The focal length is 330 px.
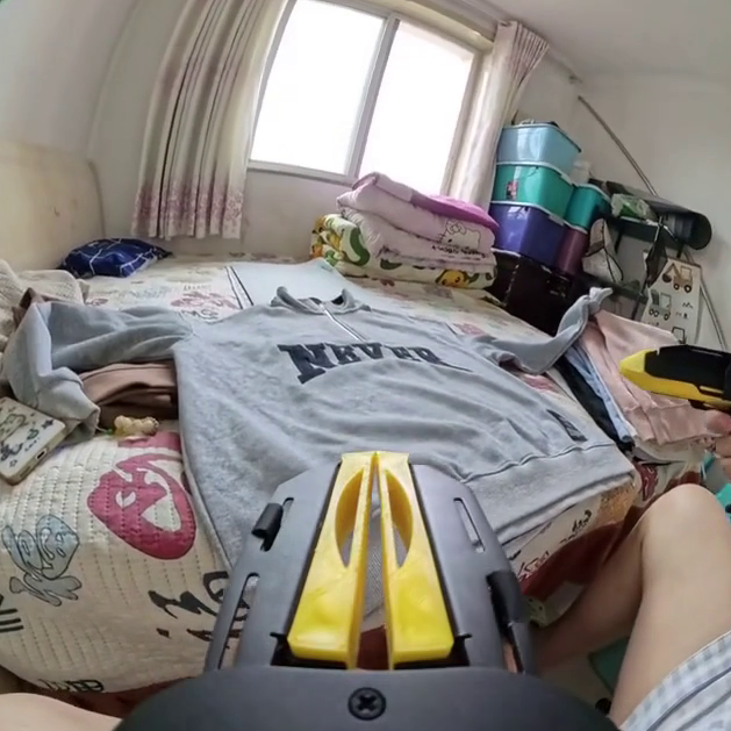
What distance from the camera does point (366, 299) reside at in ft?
4.33

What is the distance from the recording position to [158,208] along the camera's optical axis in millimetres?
1839

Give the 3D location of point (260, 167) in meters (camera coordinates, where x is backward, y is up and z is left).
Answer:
(-2.082, 1.426, 0.720)

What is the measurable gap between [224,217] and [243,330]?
1.71m

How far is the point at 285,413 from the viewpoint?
1.550 feet

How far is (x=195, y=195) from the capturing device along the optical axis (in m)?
1.89

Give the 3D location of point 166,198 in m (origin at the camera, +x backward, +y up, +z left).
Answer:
(-1.824, 1.168, 1.271)

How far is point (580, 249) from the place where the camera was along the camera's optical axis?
7.427 ft

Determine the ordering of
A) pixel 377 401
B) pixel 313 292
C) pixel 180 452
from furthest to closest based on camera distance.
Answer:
pixel 313 292 > pixel 377 401 > pixel 180 452

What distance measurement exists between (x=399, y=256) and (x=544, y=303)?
53.59 inches

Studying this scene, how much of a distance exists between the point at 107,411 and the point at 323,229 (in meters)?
2.03

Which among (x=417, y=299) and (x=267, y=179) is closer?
(x=417, y=299)

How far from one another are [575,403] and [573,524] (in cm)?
44.6

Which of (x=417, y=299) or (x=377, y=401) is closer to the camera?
(x=377, y=401)

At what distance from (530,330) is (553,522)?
1.45 meters

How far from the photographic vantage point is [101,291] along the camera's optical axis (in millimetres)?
969

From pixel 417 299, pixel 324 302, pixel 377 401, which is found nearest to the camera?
pixel 377 401

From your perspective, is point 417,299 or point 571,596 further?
point 417,299

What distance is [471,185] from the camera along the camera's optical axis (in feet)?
8.02

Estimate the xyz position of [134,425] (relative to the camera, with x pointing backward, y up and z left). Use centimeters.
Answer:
(-36.6, -6.3, 30.7)

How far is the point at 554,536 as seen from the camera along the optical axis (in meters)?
0.43

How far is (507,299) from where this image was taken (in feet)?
7.57

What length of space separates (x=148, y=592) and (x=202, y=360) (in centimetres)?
37.0
